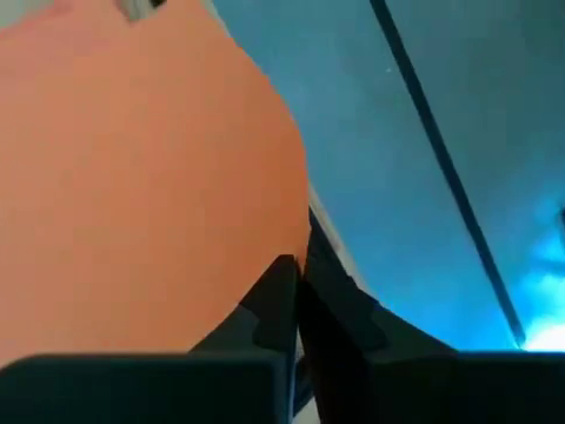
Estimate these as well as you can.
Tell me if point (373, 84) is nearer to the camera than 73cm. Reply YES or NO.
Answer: NO.
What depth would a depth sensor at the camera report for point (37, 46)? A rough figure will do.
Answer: 23cm.
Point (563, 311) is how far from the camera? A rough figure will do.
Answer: 211cm.
